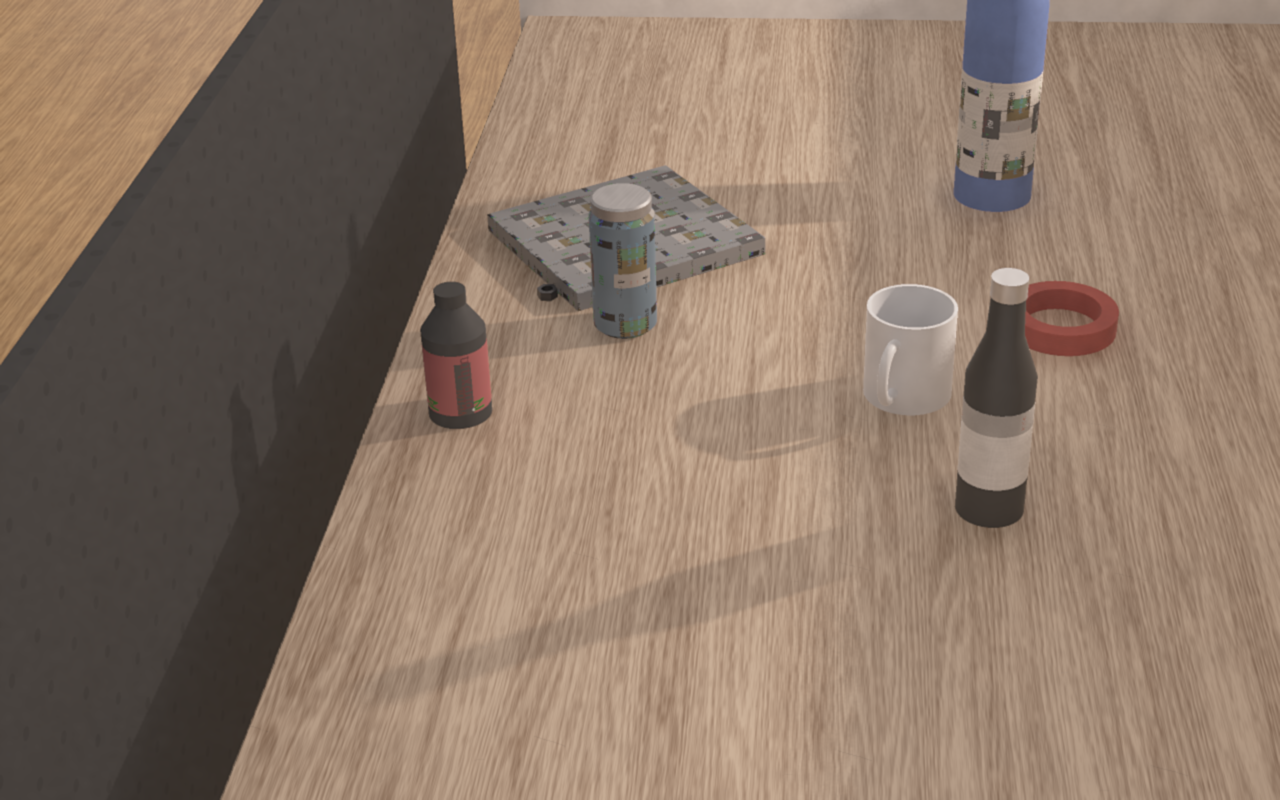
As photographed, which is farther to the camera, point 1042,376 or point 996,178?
point 996,178

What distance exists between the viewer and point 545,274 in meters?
2.011

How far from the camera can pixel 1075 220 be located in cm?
210.6

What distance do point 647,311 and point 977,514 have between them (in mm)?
436

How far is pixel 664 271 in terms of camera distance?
1997 millimetres

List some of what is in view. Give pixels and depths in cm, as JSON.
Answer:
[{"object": "bottle", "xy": [998, 411], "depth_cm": 156.8}]

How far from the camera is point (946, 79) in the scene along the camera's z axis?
2.443 metres

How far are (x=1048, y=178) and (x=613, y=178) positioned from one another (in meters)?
0.507

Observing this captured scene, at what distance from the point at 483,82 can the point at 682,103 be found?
209.7cm

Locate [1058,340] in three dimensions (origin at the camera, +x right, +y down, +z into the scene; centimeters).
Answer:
(41.1, -5.8, 185.7)

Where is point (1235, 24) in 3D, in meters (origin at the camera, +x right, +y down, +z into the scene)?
(0.811, -0.512, 2.574)

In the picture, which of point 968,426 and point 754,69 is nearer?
point 968,426

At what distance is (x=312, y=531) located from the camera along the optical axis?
202.6 centimetres

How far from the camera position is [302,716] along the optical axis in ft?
4.767

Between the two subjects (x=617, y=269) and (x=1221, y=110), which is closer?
(x=617, y=269)

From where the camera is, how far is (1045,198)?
7.064 ft

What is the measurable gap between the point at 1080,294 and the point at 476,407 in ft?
2.068

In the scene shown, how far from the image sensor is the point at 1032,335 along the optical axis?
1.869 metres
